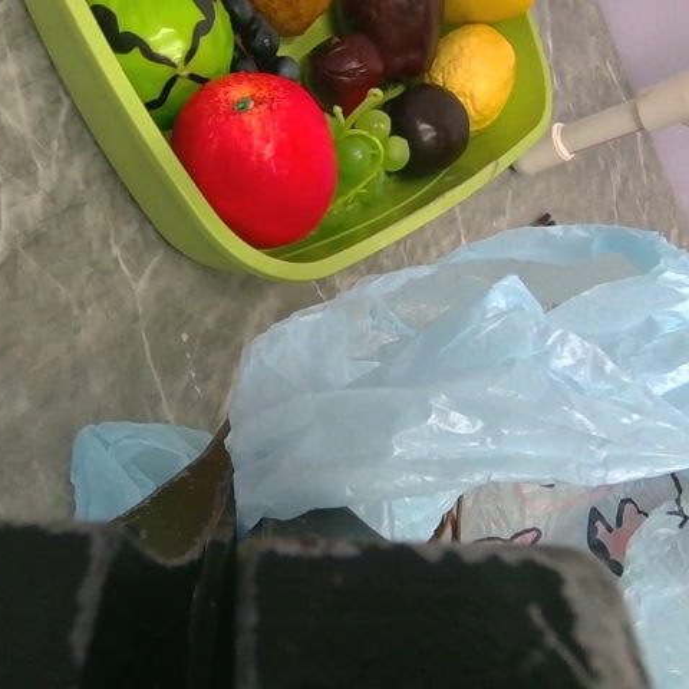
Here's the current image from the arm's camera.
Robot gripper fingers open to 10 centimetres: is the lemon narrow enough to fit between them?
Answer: yep
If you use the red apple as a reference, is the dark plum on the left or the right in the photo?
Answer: right
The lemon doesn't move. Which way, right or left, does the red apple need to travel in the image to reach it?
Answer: right
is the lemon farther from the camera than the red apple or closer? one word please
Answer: farther
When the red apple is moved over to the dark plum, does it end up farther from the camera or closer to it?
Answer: farther
